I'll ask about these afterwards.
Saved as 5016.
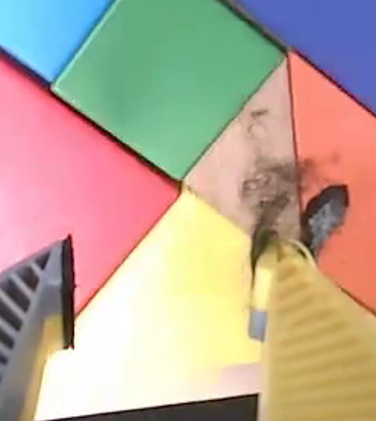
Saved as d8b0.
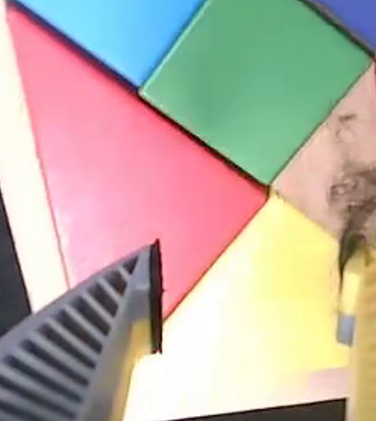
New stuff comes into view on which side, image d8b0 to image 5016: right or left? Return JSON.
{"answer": "right"}
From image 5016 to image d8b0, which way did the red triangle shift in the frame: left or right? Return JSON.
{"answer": "right"}
